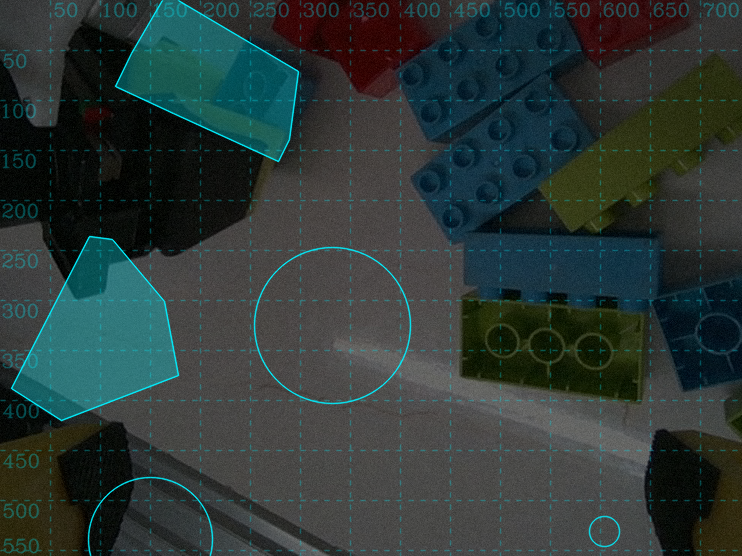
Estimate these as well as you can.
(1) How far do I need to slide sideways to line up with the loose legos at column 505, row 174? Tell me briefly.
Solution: 42 millimetres to the right, roughly.
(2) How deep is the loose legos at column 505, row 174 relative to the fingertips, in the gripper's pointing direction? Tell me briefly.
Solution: Approximately 134 millimetres.
